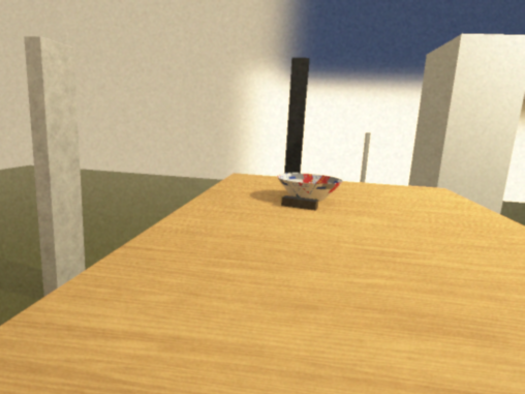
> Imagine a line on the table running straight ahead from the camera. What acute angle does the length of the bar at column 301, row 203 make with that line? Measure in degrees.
70
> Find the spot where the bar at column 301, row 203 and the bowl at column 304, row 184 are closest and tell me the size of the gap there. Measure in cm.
3
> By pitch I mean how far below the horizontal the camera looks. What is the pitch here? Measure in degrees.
12
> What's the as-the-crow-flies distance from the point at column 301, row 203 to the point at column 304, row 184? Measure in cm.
5
